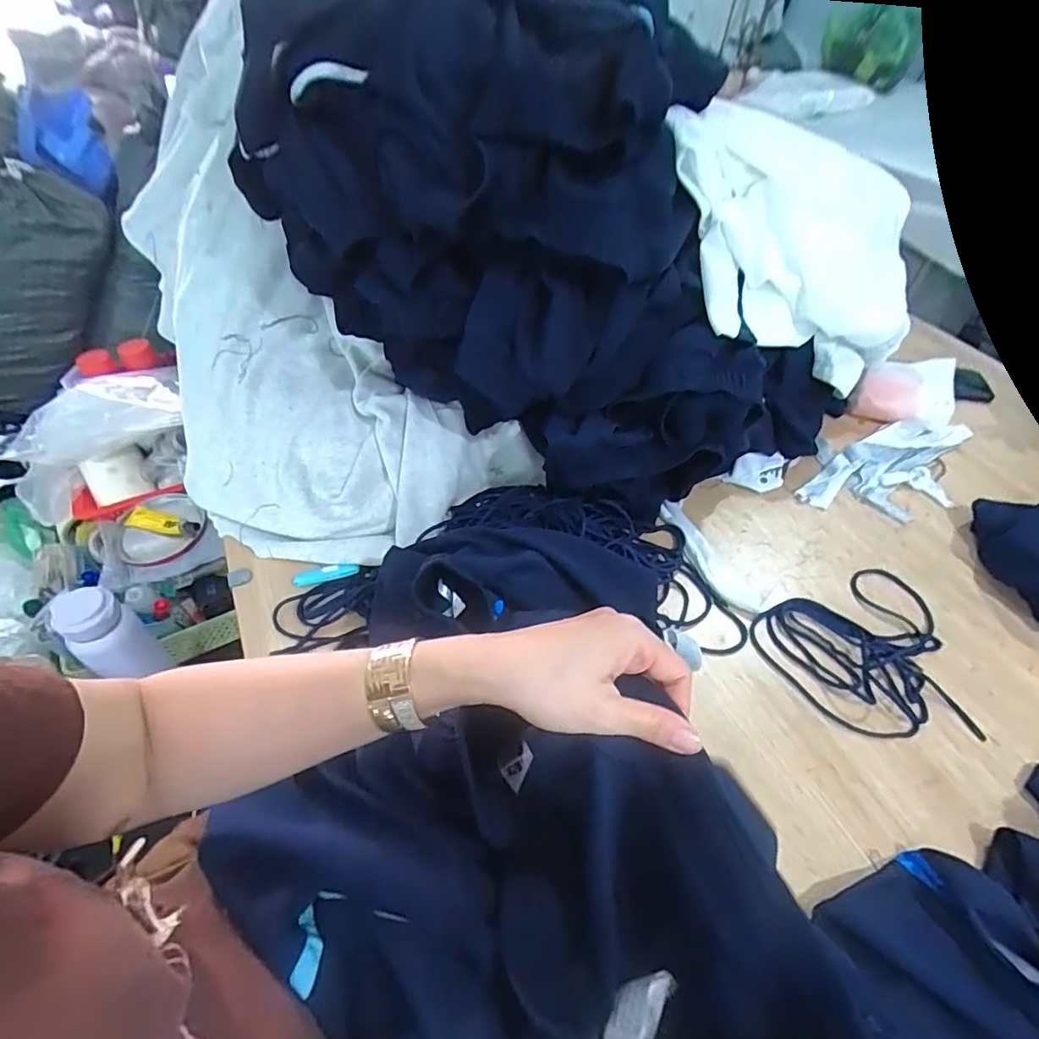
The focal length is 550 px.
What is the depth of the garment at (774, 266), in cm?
63.7
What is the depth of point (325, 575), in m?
0.591
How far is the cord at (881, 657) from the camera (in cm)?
56.0
